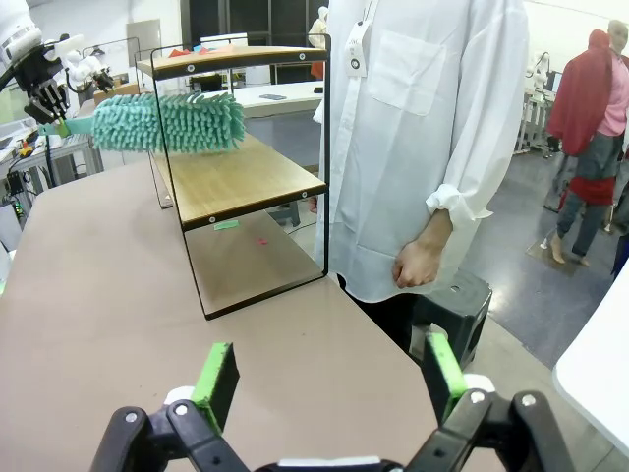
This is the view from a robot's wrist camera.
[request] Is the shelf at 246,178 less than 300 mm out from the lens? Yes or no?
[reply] no
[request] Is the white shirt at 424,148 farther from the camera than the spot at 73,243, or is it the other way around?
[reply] The spot at 73,243 is deeper.
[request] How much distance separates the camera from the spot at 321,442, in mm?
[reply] That's 340 mm.
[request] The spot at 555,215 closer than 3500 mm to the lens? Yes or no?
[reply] yes
